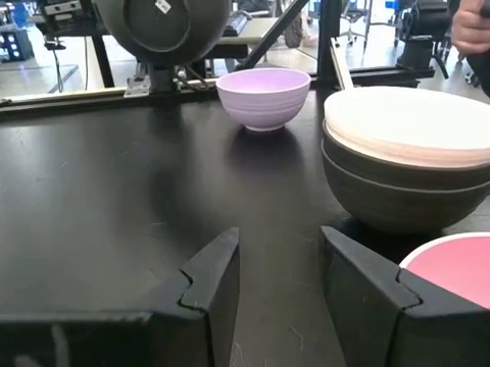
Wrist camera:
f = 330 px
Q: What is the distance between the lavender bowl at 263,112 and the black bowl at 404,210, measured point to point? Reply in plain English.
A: About 29 cm apart.
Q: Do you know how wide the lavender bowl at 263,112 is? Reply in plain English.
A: Looks like 13 cm.
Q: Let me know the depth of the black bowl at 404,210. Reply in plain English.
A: I'd estimate 25 cm.
